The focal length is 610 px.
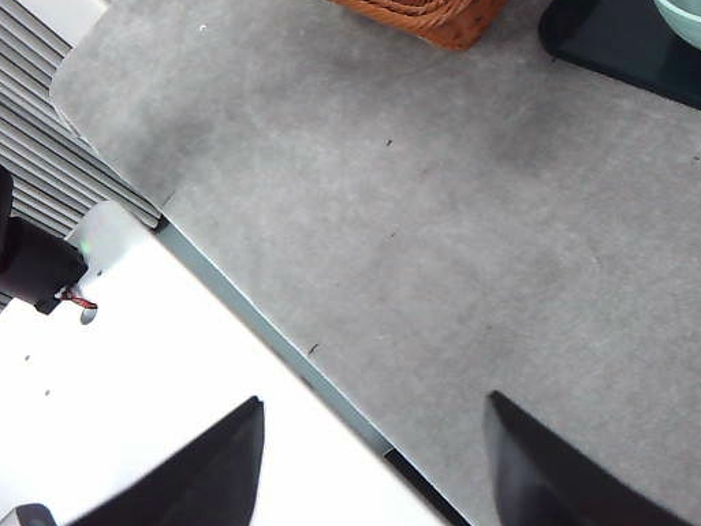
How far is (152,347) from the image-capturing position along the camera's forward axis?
0.468m

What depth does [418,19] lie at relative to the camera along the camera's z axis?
390 millimetres

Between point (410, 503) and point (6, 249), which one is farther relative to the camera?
point (6, 249)

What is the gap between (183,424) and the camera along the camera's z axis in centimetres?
42.3

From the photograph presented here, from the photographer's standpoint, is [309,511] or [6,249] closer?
[309,511]

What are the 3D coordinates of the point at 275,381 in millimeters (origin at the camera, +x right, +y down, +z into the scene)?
(-49, 78, 403)

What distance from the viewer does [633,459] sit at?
0.934ft

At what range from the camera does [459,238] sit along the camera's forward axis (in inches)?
14.93

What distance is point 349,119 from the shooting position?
47.2cm

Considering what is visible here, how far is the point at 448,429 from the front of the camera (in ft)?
1.093

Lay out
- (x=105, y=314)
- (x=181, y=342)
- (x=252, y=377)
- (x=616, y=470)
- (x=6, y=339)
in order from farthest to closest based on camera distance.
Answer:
1. (x=6, y=339)
2. (x=105, y=314)
3. (x=181, y=342)
4. (x=252, y=377)
5. (x=616, y=470)

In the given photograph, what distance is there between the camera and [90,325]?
0.511m

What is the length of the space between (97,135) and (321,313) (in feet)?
1.197

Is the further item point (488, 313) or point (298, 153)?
point (298, 153)

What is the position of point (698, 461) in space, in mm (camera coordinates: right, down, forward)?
(156, 89, 272)

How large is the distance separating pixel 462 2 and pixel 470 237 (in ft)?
0.478

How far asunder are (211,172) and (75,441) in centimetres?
23.3

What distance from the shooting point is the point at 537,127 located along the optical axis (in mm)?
386

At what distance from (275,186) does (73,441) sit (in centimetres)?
24.3

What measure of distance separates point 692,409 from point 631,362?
0.109 ft

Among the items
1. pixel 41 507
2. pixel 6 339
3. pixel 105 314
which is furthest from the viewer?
pixel 6 339

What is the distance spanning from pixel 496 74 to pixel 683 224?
167mm

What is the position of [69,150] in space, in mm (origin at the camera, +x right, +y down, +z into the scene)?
(-660, -263, 1480)
